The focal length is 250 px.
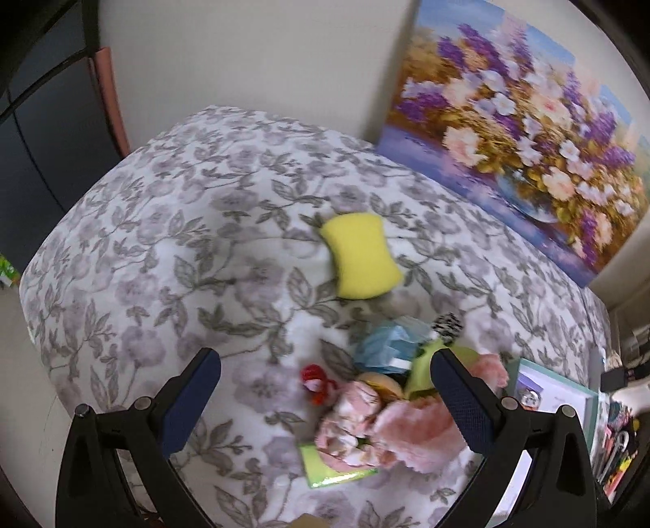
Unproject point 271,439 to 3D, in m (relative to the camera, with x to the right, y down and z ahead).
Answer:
(-0.050, 0.156, 0.203)

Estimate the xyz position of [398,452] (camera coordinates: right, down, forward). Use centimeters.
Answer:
(5.8, 13.4, 15.4)

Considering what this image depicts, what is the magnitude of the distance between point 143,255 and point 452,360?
36.8 centimetres

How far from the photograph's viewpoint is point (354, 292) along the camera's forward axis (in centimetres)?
26.6

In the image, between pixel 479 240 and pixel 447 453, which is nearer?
pixel 447 453

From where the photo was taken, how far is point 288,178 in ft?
1.251

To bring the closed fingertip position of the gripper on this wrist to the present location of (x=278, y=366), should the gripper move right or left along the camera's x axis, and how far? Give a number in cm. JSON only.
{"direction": "left", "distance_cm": 4.6}

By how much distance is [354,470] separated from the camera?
16.4 cm

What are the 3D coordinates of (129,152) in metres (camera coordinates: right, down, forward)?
(-1.056, -0.691, 0.912)

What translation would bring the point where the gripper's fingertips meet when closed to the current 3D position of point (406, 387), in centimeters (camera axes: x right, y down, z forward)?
(7.0, 5.7, 5.8)

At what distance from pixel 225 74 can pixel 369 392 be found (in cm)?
77.1

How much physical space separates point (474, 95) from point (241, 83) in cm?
55.1

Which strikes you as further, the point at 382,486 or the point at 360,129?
the point at 360,129

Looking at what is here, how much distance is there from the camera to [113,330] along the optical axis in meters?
0.227

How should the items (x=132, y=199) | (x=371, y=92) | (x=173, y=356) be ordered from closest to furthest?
(x=173, y=356), (x=132, y=199), (x=371, y=92)

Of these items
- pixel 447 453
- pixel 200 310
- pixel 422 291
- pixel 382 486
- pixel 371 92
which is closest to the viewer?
pixel 447 453

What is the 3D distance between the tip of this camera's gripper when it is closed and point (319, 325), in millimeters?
138

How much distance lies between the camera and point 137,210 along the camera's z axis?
1.056 feet

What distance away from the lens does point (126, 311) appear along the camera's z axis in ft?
0.795

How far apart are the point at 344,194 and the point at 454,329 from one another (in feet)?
0.842

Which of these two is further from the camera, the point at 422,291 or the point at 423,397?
the point at 422,291

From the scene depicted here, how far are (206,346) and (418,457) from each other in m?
0.230

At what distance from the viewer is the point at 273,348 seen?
249mm

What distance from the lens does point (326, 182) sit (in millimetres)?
384

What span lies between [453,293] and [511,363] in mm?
131

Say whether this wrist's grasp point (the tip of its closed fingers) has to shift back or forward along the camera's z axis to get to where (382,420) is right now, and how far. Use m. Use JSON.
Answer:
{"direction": "forward", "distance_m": 0.046}

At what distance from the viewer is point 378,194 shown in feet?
1.259
